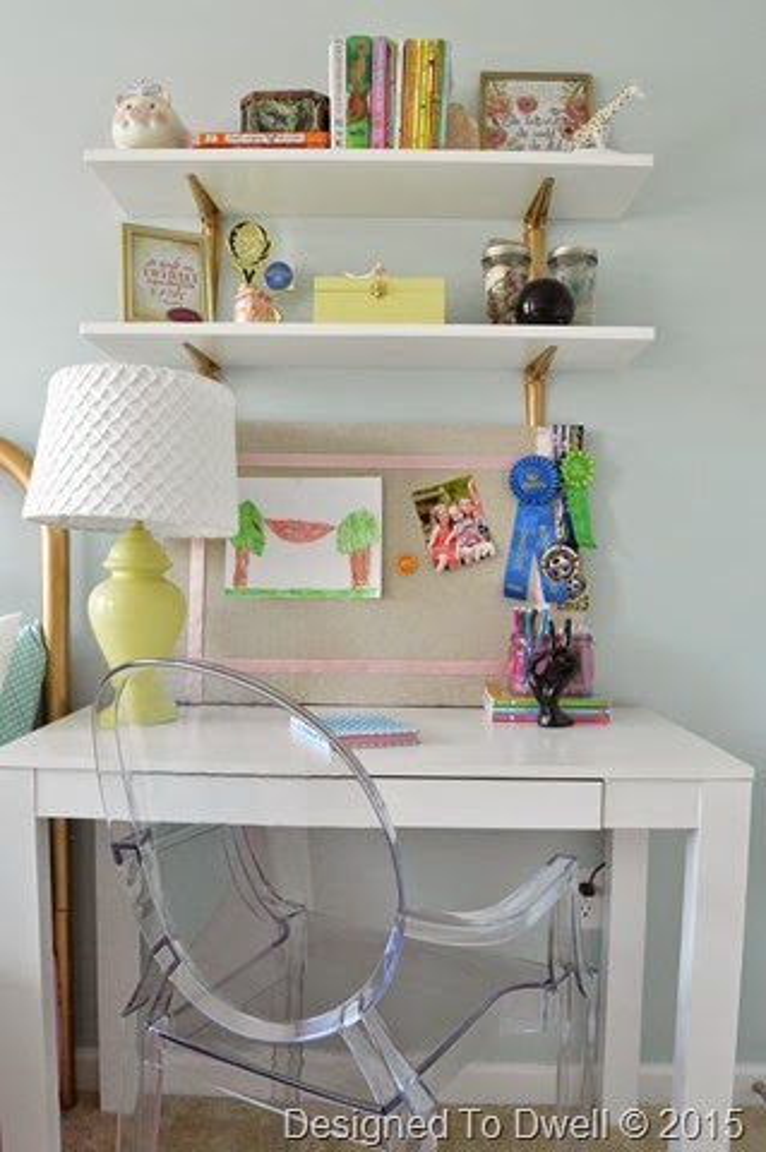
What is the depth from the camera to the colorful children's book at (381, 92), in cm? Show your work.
Edges: (384, 37), (382, 149)
True size across the view ≈ 18.3 cm
Size in pixels = √((384 − 382)² + (149 − 37)²) = 112 px
Focal length ≈ 800 px
Depth = focal length × true size ÷ size in pixels = 800 × 18.3 ÷ 112 = 130.7 cm
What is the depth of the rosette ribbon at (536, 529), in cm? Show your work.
Edges: (526, 455), (525, 601)
True size across the view ≈ 27.0 cm
Size in pixels = √((526 − 525)² + (601 − 455)²) = 146 px
Depth = focal length × true size ÷ size in pixels = 800 × 27.0 ÷ 146 = 147.9 cm
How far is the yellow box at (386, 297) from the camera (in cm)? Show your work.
Edges: (312, 299), (445, 299)
True size across the view ≈ 22.3 cm
Size in pixels = 445 − 312 = 133 px
Depth = focal length × true size ÷ size in pixels = 800 × 22.3 ÷ 133 = 134.1 cm
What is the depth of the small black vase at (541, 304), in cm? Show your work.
Edges: (515, 304), (574, 304)
True size across the view ≈ 9.9 cm
Size in pixels = 574 − 515 = 59 px
Depth = focal length × true size ÷ size in pixels = 800 × 9.9 ÷ 59 = 134.2 cm
